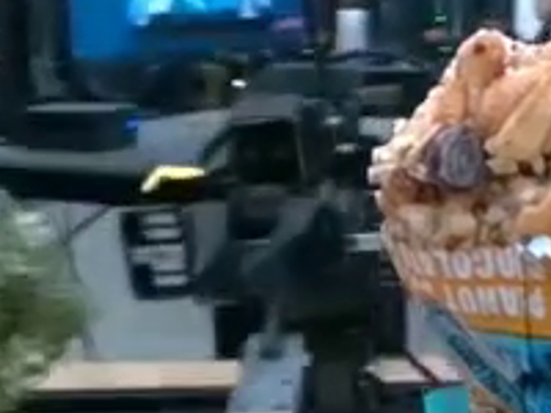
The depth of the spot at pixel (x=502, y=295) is 9.2 centimetres.
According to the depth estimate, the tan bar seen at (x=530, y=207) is 9.1 centimetres from the camera.
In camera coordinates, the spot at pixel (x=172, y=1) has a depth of 127.4 centimetres.
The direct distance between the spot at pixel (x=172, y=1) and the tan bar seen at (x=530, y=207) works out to 122.2 centimetres.
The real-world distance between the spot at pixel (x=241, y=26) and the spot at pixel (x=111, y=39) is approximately 30.8 centimetres.
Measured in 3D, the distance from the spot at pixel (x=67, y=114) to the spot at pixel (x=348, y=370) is 64.1 centimetres.
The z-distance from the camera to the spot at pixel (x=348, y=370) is 69.8 centimetres.
